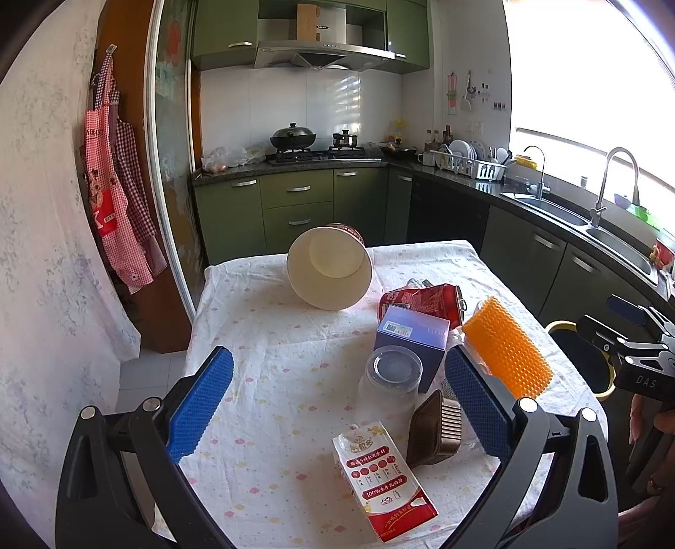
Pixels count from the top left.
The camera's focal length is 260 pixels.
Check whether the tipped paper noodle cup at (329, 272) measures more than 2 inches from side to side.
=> Yes.
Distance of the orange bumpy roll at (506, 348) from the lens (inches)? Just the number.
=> 9.4
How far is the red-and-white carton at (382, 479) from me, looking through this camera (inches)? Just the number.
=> 6.6
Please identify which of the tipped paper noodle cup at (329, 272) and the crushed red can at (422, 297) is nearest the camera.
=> crushed red can
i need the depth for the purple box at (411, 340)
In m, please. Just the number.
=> 0.255
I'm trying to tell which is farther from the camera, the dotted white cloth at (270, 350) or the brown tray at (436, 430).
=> dotted white cloth
